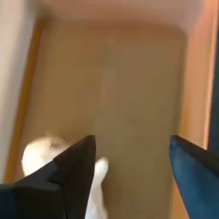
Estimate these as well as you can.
What left-right and up-down translation of the end effector aligns it with the white garlic bulb @ (39,156), leaving depth alone?
=> 77 millimetres to the left and 41 millimetres down
What advance is still needed to bring the fingertips level with the white garlic bulb @ (39,156)?
=> 51 millimetres
